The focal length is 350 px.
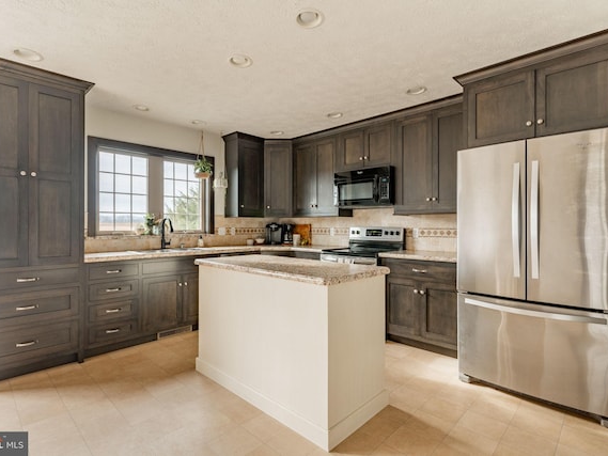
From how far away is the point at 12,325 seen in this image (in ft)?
8.68

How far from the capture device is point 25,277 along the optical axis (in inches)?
107

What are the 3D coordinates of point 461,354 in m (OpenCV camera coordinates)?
(1.23, 0.99, 2.75)

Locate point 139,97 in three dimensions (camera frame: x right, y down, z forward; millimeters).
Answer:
(-1608, -1273, 3343)

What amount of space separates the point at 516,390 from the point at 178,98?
12.3ft

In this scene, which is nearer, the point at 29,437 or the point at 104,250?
the point at 29,437

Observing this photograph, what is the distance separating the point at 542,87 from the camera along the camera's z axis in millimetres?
2527

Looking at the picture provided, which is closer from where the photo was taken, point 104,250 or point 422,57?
point 422,57

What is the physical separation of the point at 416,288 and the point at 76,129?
134 inches

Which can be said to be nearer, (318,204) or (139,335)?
(139,335)

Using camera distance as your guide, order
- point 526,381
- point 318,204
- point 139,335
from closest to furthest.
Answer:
point 526,381
point 139,335
point 318,204

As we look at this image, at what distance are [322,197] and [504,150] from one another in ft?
8.07

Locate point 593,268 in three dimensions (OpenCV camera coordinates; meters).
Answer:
(1.78, 0.25, 2.17)

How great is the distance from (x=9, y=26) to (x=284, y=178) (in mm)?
3313

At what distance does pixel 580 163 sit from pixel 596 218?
352 millimetres

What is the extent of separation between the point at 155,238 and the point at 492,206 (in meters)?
3.57

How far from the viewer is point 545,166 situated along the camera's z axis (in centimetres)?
234

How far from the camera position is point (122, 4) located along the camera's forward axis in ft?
6.39

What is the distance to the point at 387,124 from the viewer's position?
397 cm

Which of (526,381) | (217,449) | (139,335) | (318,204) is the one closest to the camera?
(217,449)

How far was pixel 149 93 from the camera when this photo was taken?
3.23 m

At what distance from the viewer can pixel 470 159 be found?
2683 millimetres

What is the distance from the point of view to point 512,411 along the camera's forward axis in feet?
7.57
